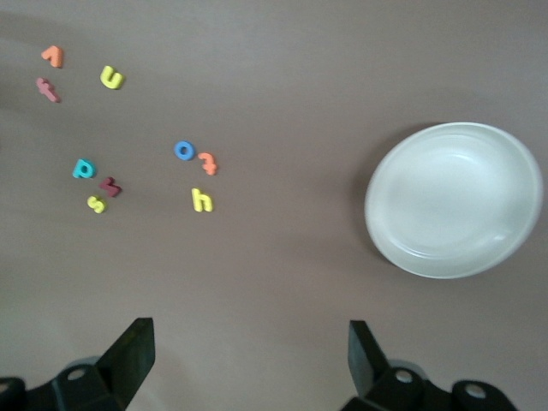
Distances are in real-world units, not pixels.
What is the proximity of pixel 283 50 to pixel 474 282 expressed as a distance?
397 millimetres

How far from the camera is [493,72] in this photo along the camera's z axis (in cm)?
37.2

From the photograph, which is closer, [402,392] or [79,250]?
[402,392]

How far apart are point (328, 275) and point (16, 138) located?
50.0 cm

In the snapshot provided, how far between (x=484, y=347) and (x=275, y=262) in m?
0.327

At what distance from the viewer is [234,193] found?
462 millimetres

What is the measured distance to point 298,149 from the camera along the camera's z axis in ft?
1.412

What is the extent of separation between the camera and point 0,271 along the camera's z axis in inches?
22.30

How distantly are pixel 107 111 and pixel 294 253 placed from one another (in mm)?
326

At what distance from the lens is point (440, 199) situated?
1.375 feet

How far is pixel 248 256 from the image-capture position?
488 millimetres

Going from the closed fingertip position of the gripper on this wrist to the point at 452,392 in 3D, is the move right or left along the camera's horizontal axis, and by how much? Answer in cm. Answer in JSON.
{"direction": "right", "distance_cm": 6.3}

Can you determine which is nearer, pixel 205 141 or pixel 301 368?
pixel 205 141

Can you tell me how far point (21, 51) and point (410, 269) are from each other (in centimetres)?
59.6

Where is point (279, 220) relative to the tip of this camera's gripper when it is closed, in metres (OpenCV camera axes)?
(0.015, -0.041, 0.301)

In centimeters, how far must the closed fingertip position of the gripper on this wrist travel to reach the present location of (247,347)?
41.3

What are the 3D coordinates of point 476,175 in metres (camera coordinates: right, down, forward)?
(0.246, -0.039, 0.403)

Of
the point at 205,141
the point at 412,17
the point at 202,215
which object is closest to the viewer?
the point at 412,17

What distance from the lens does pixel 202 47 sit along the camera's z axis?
408 millimetres

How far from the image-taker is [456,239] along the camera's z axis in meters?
0.433

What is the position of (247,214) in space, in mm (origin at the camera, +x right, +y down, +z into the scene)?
(-40, 11, 469)

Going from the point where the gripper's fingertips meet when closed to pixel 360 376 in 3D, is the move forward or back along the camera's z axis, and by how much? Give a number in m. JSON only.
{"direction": "back", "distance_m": 0.039}

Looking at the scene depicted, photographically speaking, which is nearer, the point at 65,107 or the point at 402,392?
the point at 402,392

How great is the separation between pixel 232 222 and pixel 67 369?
1.224ft

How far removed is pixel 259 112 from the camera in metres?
0.423

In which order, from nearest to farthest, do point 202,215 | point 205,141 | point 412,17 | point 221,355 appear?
1. point 412,17
2. point 205,141
3. point 202,215
4. point 221,355

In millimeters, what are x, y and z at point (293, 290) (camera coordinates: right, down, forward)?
(25, 125, 495)
